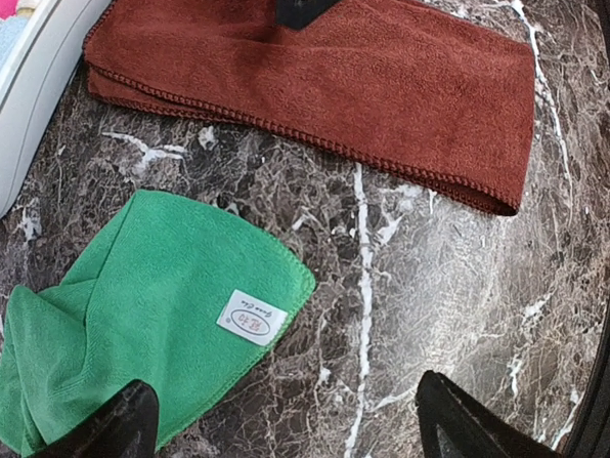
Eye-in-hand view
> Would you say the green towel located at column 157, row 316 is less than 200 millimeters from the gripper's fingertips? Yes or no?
yes
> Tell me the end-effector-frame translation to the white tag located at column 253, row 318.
19 millimeters left, then 50 millimeters down, then 95 millimeters forward
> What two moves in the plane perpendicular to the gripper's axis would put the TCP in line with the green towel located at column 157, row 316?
77 millimeters left, then 50 millimeters down
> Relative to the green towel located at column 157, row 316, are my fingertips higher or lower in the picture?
lower
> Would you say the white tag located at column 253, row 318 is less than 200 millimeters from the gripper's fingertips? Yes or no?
yes
